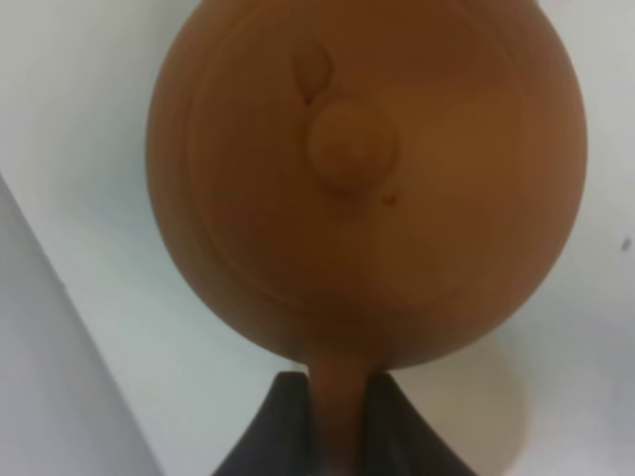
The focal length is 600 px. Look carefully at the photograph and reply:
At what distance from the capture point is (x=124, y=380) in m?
0.357

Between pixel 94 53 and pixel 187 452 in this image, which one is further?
pixel 187 452

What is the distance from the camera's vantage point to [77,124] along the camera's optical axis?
0.293 meters

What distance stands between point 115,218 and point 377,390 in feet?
0.778

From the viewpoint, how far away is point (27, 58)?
0.285 meters

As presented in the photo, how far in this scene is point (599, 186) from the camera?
0.756ft

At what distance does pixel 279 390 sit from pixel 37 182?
0.255 metres

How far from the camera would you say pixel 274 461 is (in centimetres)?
8.7

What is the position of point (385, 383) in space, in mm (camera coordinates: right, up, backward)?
(12, -26, -111)

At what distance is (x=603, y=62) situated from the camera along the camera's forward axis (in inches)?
8.33

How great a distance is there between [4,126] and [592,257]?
28.3cm

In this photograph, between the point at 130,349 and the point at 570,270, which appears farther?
the point at 130,349

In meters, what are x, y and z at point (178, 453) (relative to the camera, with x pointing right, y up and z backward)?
(-0.089, -0.130, -0.372)

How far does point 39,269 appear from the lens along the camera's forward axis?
1.117ft

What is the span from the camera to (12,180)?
31.9 centimetres

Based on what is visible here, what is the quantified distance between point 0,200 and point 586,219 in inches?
11.49

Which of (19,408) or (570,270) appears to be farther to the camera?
(19,408)

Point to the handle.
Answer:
(337, 412)
